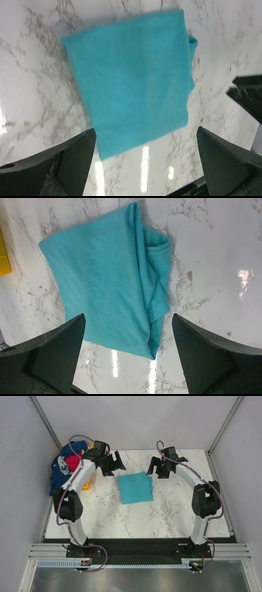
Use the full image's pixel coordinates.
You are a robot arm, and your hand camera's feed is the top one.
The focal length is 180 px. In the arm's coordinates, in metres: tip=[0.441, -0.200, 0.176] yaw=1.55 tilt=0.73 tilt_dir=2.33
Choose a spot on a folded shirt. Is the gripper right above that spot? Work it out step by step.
Folded shirt: pixel (131, 76)
Going straight down, the gripper lands at: (95, 91)
Offset right in the image ≈ 0.058 m
Offset up in the image ≈ 0.014 m
Image right, in the arm's axes = (cos(yaw), sin(yaw)) = (cos(1.55), sin(1.55)) = (0.021, 1.000)
Image up, in the arm's axes = (-sin(yaw), cos(yaw)) = (-1.000, 0.021)
Move = offset right × image right + offset up × image up = 0.058 × (0.021, 1.000) + 0.014 × (-1.000, 0.021) = (-0.013, 0.058) m
New position = tip + move = (0.441, -0.200) + (-0.013, 0.058) = (0.428, -0.142) m
Distance to move = √((-0.013)² + 0.058²) = 0.059 m
Lined up (within 0.02 m)? 0.059 ≥ 0.02, so no
